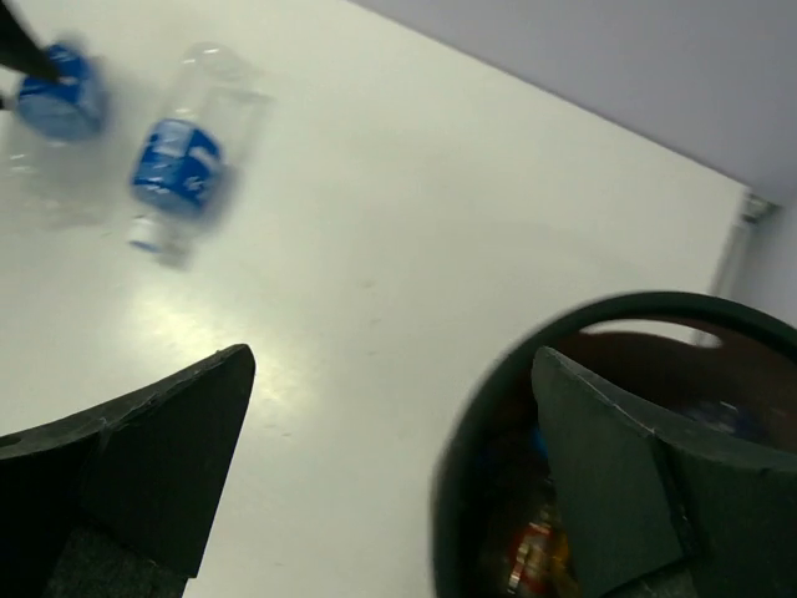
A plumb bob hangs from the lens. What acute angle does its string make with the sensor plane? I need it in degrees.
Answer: 71
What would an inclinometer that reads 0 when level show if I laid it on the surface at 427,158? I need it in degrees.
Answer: 0
